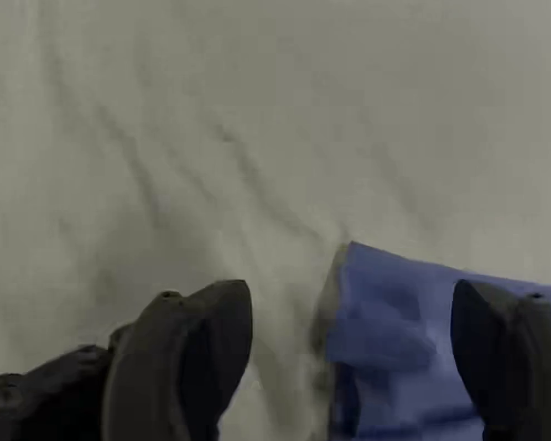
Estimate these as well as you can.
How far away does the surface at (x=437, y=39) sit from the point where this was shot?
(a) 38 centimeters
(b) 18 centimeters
b
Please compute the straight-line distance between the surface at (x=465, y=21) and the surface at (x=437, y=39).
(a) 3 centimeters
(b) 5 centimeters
b
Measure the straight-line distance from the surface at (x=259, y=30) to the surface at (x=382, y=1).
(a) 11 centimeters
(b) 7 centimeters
a
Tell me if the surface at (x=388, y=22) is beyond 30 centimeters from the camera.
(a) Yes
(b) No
b
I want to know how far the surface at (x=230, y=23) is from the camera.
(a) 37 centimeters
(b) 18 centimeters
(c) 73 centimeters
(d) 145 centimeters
b
